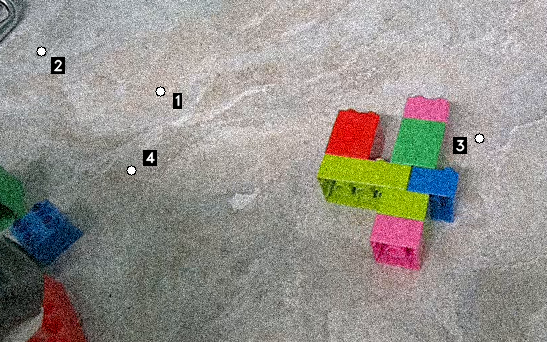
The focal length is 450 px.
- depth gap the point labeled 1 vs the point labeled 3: 12 centimeters.
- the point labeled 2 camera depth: 54 centimeters.
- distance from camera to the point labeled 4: 41 centimeters.
